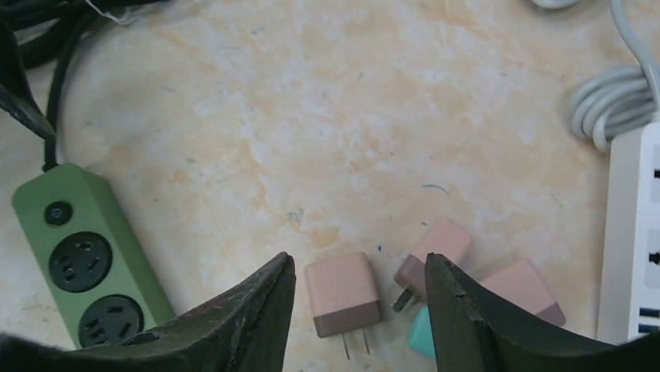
[request] Is the claim 'the green socket strip is not on the left side of the photo' correct? Answer in JSON.
[reply] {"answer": "no"}
[request] If I slice the image with a vertical cut through the gripper, which piece, left or right, would contain the green socket strip? Answer in JSON.
[reply] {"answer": "left"}
